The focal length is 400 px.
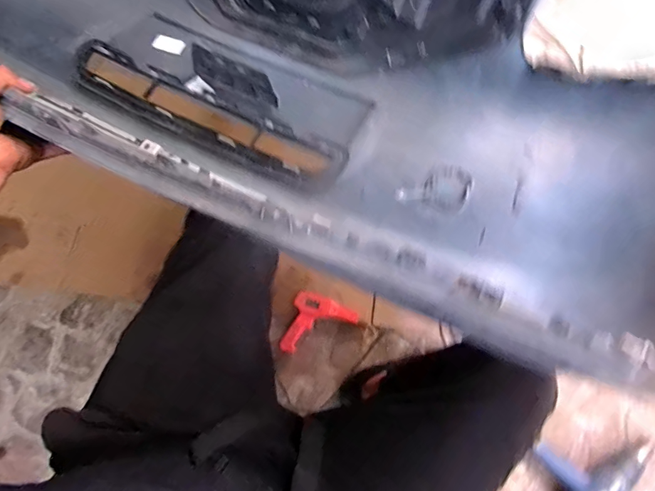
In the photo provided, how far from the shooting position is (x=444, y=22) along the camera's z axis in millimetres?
683

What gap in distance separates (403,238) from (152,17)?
657 millimetres

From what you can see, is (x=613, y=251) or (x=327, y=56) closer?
(x=613, y=251)

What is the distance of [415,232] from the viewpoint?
0.569 metres

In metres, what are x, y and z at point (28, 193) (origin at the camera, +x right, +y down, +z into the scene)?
(-0.815, -0.144, 1.184)

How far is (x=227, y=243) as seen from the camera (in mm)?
599

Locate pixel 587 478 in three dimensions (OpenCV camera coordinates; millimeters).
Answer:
(566, 506, 802)

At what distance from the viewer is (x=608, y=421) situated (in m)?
0.881

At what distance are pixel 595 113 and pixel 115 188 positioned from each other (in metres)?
1.162

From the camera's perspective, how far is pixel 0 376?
1031mm

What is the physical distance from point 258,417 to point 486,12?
723 mm

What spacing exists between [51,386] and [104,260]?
32.7 centimetres

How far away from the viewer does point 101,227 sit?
116.2 centimetres

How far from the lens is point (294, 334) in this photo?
0.994 metres

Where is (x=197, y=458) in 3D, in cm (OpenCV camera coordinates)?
(-13.0, 21.6, 41.9)

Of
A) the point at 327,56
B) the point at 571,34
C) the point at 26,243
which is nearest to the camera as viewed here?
the point at 327,56

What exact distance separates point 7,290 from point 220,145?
822mm

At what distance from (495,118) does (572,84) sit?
0.408ft

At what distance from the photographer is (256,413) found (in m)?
0.507

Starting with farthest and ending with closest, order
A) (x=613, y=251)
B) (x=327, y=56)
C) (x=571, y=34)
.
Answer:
(x=571, y=34), (x=327, y=56), (x=613, y=251)

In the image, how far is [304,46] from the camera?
2.495 feet

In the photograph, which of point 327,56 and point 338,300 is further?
point 338,300

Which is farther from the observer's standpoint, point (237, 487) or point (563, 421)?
point (563, 421)
